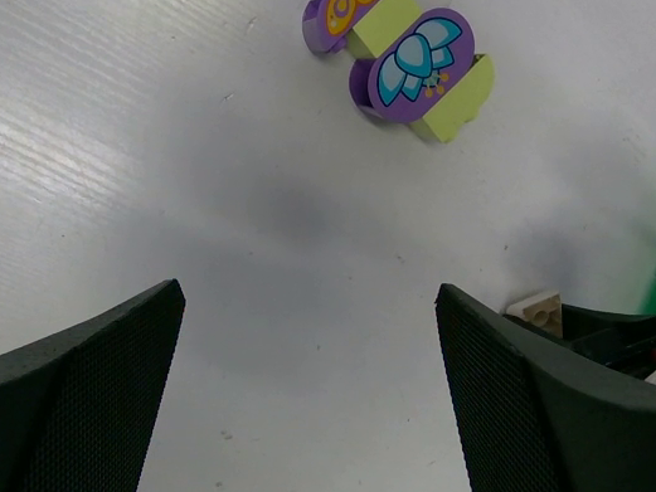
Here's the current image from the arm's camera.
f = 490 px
What's the camera-distance offset of pixel column 453, row 248 beyond pixel column 35, row 390, in metres? Tell me briefly.
The gap is 0.243 meters.
What's the z-distance of pixel column 374, row 149 from the camera, in metres? Tell me briefly.
I'd estimate 0.282 meters.
From this vantage point, how far off is pixel column 528, row 248, in metres? Tell me briefly.
It's about 0.337 meters away.
depth from camera for the blue flower at column 423, row 74
(in metres) Tell me briefly.
About 0.243 meters from the camera.
